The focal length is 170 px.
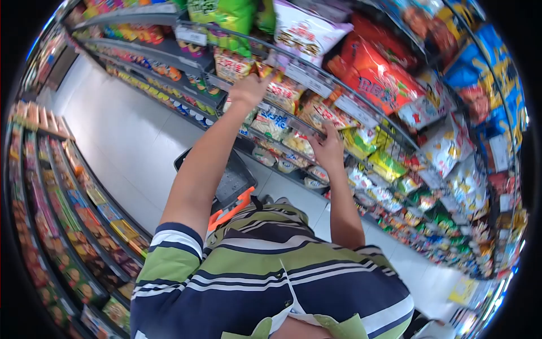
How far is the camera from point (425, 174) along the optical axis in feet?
1.082

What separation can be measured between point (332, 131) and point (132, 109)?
2.259 meters

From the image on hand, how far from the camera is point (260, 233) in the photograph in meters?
0.377

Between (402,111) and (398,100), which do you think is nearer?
(398,100)

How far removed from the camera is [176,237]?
0.676ft

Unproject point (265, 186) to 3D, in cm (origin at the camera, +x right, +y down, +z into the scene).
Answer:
(-4.3, 13.6, 155.1)

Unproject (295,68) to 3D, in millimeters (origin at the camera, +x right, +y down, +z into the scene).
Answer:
(48, -199, 295)

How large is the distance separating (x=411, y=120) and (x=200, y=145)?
1.720 ft

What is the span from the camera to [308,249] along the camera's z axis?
0.934ft

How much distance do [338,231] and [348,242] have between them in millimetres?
43

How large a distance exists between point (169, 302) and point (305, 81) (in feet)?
1.393

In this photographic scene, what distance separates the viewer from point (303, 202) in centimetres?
181.1

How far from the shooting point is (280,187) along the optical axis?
1.586 m

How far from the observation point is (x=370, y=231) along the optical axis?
1.620m

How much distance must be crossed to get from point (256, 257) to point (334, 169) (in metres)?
0.293

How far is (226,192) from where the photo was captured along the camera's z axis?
149.1 centimetres

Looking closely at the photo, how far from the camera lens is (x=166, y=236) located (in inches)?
7.95

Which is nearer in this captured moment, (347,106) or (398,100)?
(398,100)

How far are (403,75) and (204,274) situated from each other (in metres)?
0.459

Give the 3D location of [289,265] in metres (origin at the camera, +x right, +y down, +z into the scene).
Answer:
(0.031, 0.148, 0.242)

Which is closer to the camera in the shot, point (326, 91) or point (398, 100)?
point (398, 100)
